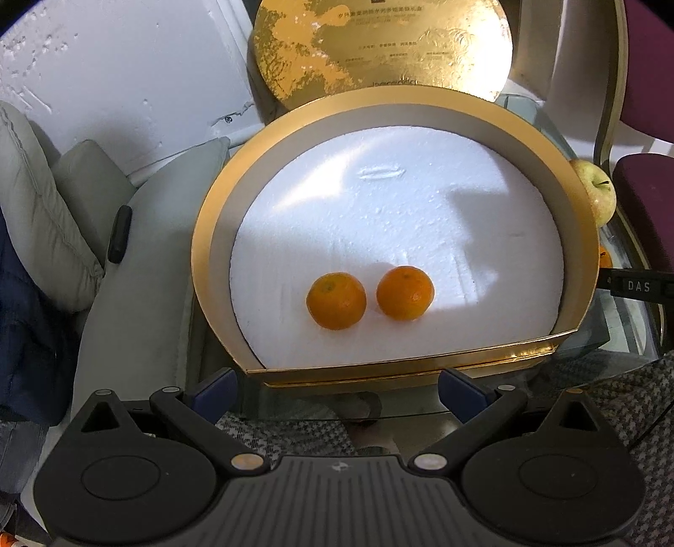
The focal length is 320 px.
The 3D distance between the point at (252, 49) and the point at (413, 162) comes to 0.34 m.
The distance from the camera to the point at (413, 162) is 0.34 m.
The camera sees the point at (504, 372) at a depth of 0.23 m.
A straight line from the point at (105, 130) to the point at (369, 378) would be 0.66 m long.
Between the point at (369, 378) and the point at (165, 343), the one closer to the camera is the point at (369, 378).
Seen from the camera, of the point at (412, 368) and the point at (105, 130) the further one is the point at (105, 130).
